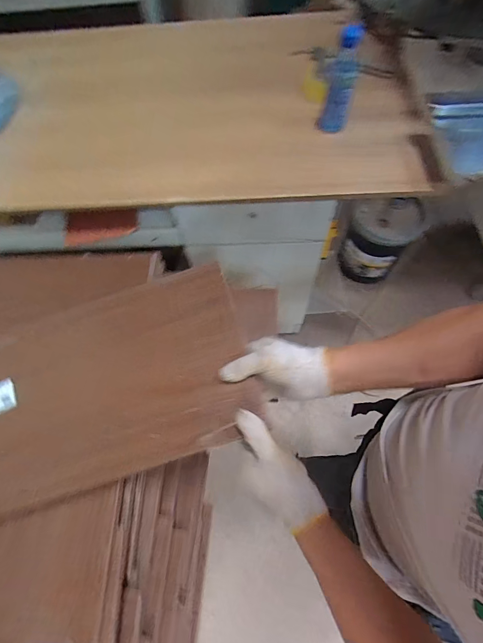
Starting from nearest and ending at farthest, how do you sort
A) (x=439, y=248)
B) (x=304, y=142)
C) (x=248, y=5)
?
1. (x=304, y=142)
2. (x=439, y=248)
3. (x=248, y=5)

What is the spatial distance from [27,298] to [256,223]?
1.817ft

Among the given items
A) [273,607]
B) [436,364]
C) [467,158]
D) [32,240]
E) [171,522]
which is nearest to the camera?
[436,364]

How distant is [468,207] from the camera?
148.2 centimetres

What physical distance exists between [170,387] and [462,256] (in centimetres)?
166.2

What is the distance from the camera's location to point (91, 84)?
988 millimetres

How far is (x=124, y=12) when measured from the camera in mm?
2110

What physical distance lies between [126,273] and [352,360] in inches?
19.93

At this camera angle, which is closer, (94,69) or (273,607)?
(94,69)

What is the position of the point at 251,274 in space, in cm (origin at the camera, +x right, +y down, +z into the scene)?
(3.3, -15.5, 109.4)

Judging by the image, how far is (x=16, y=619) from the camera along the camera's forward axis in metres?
0.428

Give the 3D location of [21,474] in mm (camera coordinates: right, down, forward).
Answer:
(-310, 216, 457)

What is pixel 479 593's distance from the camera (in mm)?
207

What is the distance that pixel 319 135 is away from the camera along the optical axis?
0.883m

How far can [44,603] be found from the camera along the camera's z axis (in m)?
0.440

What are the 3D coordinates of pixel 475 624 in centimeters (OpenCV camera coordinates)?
(14.8, 19.1, 20.6)

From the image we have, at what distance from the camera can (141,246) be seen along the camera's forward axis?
96.0 cm

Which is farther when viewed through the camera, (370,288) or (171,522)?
(370,288)

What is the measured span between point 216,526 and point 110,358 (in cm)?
109.8

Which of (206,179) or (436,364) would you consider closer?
(436,364)

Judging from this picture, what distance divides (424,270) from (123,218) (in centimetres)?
142.7

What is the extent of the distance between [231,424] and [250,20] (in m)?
1.204

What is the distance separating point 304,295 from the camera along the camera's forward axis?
1.549 metres
